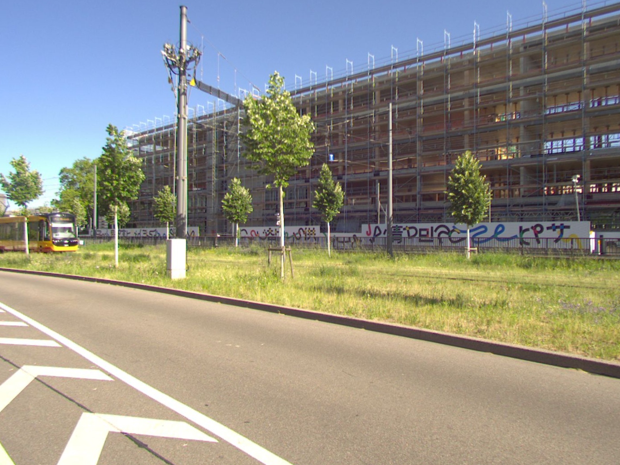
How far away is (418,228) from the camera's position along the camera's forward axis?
135ft

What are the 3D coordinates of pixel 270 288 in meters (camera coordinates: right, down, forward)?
(-0.96, 1.34, 11.04)

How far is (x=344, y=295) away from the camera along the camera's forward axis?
9837 mm

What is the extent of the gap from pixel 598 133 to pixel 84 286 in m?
39.8

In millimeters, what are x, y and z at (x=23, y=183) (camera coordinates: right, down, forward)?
(-15880, -2652, 25278)

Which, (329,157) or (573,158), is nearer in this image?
(329,157)

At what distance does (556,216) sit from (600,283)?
92.8ft

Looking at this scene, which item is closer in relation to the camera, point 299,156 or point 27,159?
point 299,156

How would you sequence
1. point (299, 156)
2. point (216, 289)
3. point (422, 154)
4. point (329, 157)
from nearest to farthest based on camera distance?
point (216, 289), point (299, 156), point (329, 157), point (422, 154)

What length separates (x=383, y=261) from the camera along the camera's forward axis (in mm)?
25866

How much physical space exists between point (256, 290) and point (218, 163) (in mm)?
63446

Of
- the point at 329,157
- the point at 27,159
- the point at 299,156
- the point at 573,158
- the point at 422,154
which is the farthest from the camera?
the point at 422,154

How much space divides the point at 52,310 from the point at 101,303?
3.37 ft

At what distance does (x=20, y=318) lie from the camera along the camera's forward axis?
27.0 feet

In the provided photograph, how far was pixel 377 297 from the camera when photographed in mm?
9804

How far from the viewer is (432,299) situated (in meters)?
9.56

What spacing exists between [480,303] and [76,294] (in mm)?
9799

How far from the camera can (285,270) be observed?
1241 centimetres

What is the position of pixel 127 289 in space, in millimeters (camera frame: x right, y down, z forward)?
(-5029, 1527, 12522)

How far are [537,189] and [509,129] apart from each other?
7.29 metres

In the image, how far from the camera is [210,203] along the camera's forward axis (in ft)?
238

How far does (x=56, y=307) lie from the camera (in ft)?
31.5

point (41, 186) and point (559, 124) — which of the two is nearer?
point (41, 186)
